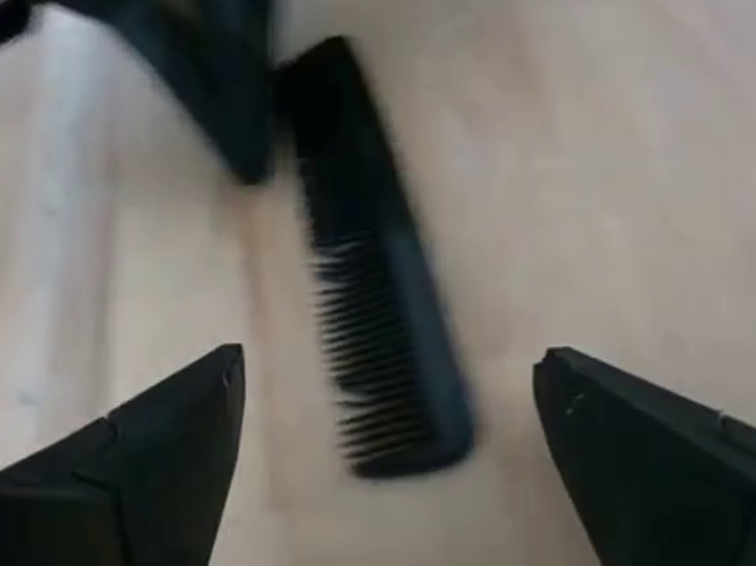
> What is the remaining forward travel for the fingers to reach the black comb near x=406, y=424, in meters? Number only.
0.008
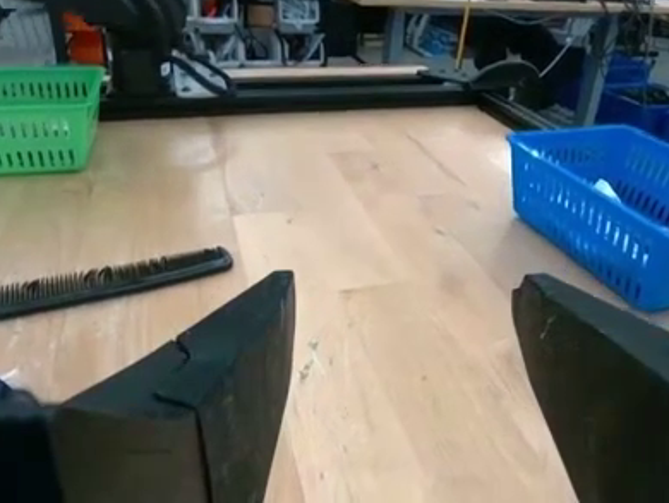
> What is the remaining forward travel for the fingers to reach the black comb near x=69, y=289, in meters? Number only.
0.163
